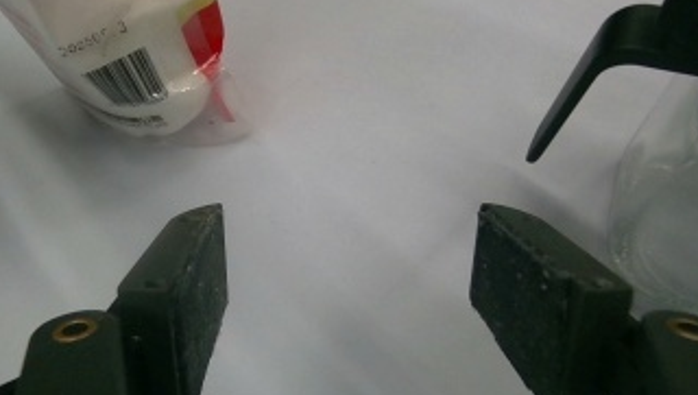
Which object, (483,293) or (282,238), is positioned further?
(282,238)

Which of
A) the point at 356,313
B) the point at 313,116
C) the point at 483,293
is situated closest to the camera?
the point at 483,293

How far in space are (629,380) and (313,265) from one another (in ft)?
0.402

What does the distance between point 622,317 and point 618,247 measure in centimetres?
11.7

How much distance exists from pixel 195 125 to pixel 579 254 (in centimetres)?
18.9

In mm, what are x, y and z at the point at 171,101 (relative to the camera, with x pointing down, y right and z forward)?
(-38, -71, 185)

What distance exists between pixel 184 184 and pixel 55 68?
0.067 meters

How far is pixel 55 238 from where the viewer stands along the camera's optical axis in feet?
0.640

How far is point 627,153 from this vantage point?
0.645 ft

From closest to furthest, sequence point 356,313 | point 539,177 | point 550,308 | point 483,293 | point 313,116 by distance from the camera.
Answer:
point 550,308 < point 483,293 < point 356,313 < point 539,177 < point 313,116

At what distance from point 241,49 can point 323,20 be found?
0.048 m

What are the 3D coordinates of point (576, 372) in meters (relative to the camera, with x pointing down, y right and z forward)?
(0.026, 0.034, 0.073)

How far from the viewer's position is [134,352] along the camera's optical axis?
65 mm

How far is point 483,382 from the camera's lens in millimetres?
151

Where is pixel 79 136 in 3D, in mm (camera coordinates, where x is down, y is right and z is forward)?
(-31, -135, 228)

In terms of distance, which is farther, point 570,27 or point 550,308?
point 570,27

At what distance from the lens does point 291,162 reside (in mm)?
208

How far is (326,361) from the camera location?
15.8cm

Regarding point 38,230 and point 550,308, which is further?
point 38,230

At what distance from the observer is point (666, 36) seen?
122mm

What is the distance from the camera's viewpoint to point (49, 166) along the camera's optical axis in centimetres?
21.8

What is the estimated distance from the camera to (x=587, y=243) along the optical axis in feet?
0.577

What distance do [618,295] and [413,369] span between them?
0.313 ft
